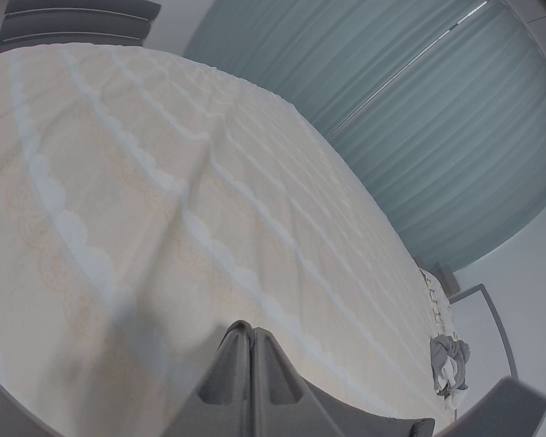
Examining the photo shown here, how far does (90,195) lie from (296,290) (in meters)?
0.179

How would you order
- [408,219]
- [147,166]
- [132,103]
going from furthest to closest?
[408,219] > [132,103] > [147,166]

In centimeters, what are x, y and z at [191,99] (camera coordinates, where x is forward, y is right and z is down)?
(24.9, -12.1, -18.9)

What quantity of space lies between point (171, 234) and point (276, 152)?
27.8 cm

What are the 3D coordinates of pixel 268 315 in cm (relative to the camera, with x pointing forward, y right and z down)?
(12.9, -0.2, 7.3)

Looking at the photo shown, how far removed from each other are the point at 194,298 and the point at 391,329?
37.0cm

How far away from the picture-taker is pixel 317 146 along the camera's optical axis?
0.704 metres

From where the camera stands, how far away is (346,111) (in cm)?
121.7

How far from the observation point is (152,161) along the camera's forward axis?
0.441ft

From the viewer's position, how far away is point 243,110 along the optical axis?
14.53 inches

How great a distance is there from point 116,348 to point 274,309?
11.0 cm

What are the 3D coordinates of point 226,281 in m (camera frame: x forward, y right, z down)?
(0.122, -0.032, 0.044)

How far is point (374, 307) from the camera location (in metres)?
0.276

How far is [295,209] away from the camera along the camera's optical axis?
0.259 meters

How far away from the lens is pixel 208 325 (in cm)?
9.5

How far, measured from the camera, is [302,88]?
49.36 inches

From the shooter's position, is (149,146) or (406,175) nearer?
(149,146)

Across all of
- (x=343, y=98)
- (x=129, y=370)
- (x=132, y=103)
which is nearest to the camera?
(x=129, y=370)

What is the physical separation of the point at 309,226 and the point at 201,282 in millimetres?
179

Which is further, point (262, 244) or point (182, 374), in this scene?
point (262, 244)

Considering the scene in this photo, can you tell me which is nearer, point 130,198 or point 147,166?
point 130,198

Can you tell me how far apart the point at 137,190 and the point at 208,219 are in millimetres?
58

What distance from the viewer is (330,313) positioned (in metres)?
0.184
